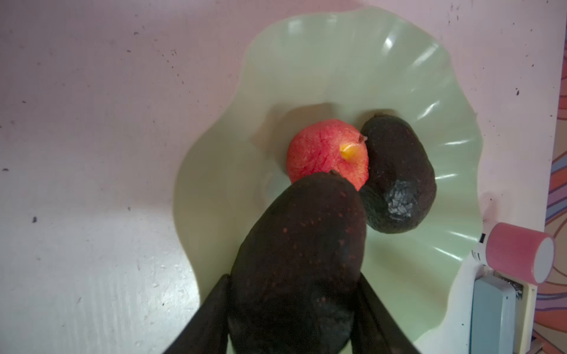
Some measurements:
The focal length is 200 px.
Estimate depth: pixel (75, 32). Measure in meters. 0.11 meters
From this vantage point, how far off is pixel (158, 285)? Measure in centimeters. 14 centimeters
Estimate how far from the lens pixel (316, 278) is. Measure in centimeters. 7 centimeters
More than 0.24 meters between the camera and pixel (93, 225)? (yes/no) No
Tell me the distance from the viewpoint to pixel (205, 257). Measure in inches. 4 inches
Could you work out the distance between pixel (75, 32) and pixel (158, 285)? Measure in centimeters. 15 centimeters
